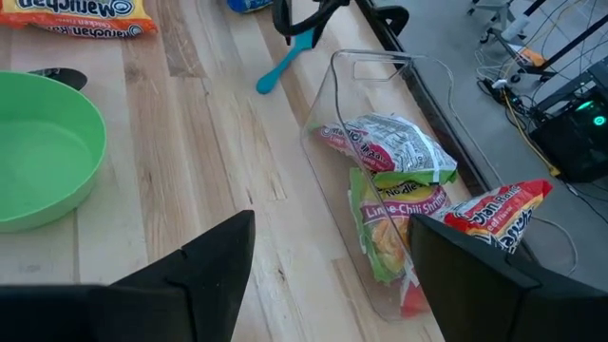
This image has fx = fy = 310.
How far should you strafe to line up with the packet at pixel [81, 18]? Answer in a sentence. Seen from the wrist camera, the packet at pixel [81, 18] is offset from the fingertips by 0.231 meters left.
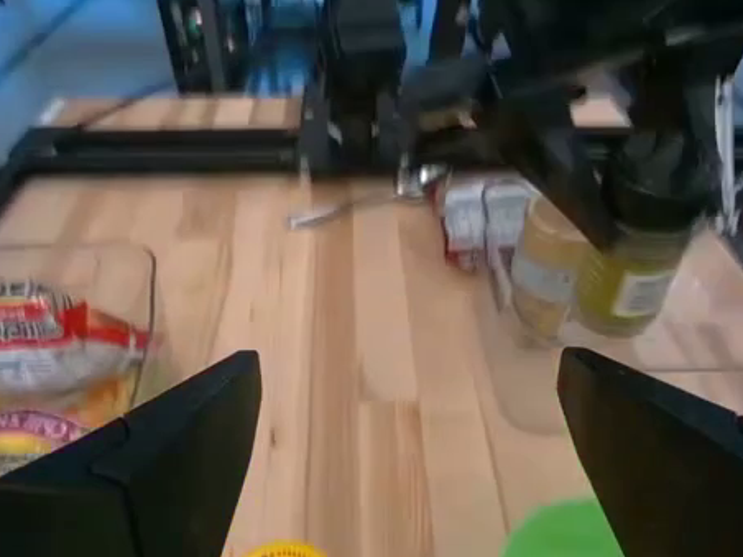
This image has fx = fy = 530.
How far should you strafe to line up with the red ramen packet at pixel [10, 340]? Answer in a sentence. Seen from the wrist camera, the red ramen packet at pixel [10, 340] is offset from the fingertips by 0.212 meters left.
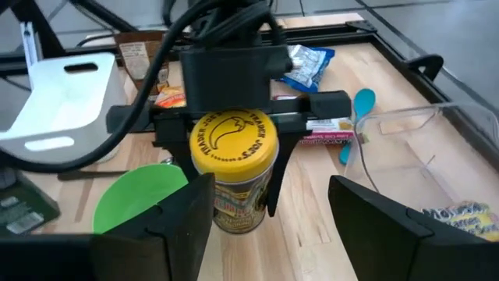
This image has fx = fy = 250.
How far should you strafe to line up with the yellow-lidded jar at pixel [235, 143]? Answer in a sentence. Seen from the wrist camera, the yellow-lidded jar at pixel [235, 143] is offset from the fingertips by 0.019 meters left.
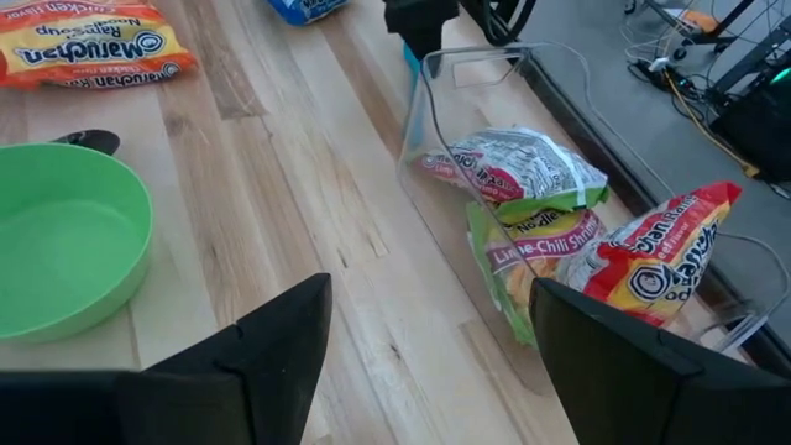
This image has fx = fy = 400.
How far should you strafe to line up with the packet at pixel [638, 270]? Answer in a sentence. Seen from the wrist camera, the packet at pixel [638, 270] is offset from the fingertips by 0.125 meters right.
